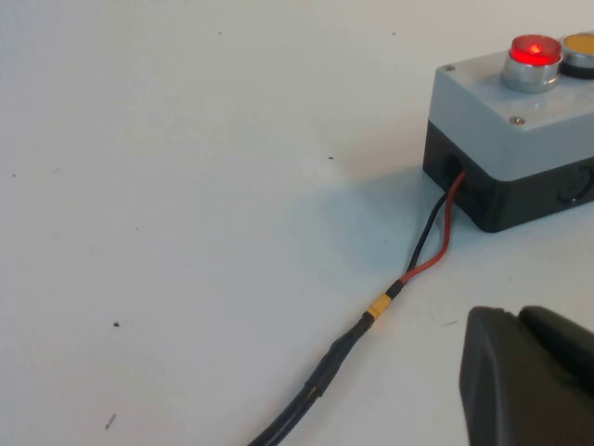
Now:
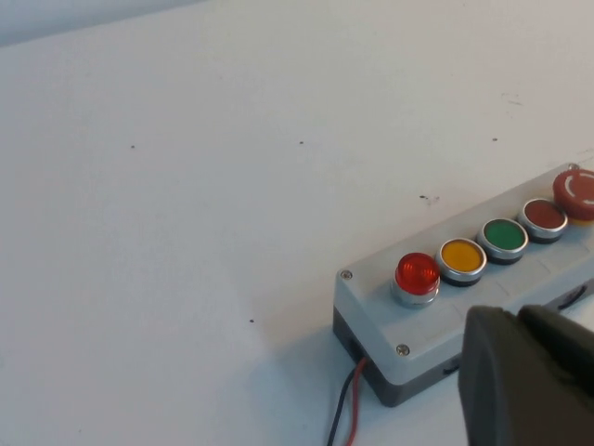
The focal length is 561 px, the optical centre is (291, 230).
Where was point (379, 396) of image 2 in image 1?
[476, 221]
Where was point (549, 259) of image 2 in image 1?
out of view
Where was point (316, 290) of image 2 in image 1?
[404, 139]
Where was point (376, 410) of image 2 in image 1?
[473, 234]
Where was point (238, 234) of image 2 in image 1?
[323, 96]
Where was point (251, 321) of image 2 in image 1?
[331, 158]
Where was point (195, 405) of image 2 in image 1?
[265, 219]
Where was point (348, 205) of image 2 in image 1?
hidden
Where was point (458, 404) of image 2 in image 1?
[571, 237]
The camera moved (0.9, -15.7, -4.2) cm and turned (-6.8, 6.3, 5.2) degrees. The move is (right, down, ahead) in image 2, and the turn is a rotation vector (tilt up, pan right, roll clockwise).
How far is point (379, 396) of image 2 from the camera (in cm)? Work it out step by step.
Match in image 1: (476, 221)
Lens distortion: small
Corrected for the turn = (476, 221) rotated by (6.8, -6.3, -5.2) degrees = (407, 141)
Disparity in y = 141 − 396 = -255 px
Pixels from centre = 141 − 230 = -89 px
Depth = (focal length × move down − pixels from centre × move ahead) / disparity = (561 × (-15.7) − (-89) × (-4.2)) / (-255) = (-8807.7 − 373.8) / (-255) = -9181.5 / (-255) = 36.0 cm
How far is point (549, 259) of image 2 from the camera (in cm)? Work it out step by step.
Match in image 1: out of view, so can't triangulate
Depth ≈ 34.0 cm
